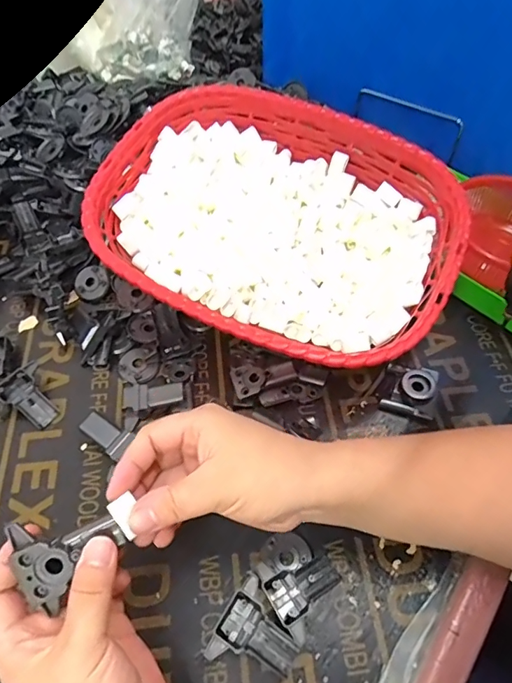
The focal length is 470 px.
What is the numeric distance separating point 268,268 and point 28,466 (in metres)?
0.291

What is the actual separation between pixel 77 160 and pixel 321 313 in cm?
36.3

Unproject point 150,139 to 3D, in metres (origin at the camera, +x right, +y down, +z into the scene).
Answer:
(-0.114, -0.218, 0.504)

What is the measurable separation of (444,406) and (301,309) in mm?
165

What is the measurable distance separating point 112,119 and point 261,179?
0.685ft

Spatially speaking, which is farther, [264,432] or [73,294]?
[73,294]

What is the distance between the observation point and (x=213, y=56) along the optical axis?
0.719 meters

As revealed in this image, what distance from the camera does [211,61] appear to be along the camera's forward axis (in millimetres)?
699

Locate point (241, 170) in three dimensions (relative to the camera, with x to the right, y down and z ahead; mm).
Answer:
(-16, -189, 514)

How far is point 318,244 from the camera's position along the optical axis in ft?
1.644

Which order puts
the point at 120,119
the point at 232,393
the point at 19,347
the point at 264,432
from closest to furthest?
the point at 264,432
the point at 232,393
the point at 19,347
the point at 120,119

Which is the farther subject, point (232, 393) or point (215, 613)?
point (232, 393)

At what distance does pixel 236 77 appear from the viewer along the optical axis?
643 mm

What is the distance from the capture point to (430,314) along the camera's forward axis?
39.8 centimetres

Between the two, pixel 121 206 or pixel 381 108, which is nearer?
pixel 121 206

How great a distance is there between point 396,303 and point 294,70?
430mm

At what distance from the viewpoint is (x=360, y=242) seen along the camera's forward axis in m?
0.492

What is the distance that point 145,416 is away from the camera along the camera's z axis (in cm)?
43.2

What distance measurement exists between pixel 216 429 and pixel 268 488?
49 mm

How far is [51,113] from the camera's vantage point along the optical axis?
2.011 feet

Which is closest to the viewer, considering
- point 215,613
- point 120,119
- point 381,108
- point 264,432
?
point 264,432

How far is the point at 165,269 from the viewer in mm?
442

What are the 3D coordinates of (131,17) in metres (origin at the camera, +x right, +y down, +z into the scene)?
(-0.180, -0.471, 0.677)
